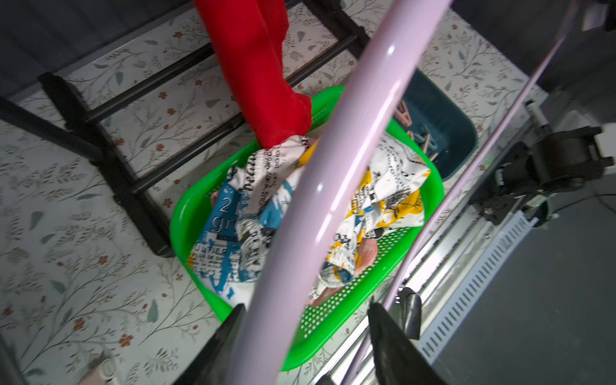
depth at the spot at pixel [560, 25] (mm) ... 481
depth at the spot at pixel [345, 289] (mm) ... 311
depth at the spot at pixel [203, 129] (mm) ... 429
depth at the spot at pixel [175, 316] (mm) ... 347
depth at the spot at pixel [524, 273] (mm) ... 422
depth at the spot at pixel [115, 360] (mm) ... 326
